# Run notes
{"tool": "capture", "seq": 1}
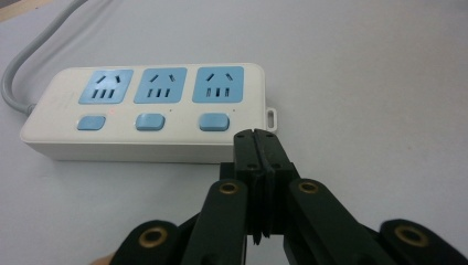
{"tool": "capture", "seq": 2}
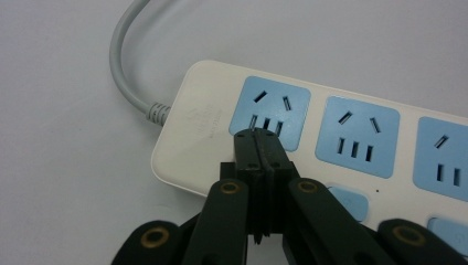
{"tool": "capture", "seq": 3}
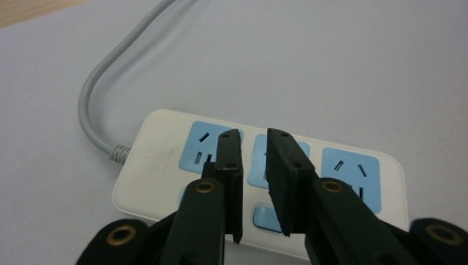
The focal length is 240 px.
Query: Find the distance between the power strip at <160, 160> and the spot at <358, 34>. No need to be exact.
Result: 23 centimeters
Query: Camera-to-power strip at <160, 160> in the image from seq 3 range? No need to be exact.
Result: 15 centimeters
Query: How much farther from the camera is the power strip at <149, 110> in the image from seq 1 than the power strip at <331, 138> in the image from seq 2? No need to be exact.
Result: 5 centimeters
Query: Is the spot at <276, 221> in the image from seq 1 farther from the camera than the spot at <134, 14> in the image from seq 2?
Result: No
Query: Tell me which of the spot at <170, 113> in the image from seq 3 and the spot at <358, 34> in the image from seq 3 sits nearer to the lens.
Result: The spot at <170, 113> in the image from seq 3
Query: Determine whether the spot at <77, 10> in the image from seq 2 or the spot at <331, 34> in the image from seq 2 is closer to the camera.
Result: The spot at <331, 34> in the image from seq 2
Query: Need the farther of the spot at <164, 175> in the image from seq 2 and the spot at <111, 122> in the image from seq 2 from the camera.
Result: The spot at <111, 122> in the image from seq 2
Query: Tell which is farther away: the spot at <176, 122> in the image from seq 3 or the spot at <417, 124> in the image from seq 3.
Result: The spot at <417, 124> in the image from seq 3
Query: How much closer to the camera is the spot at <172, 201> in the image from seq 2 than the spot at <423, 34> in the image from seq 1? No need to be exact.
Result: 9 centimeters
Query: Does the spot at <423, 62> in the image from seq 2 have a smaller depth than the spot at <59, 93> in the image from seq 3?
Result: Yes
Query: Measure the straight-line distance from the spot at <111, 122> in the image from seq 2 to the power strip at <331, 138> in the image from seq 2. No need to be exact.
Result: 14 centimeters
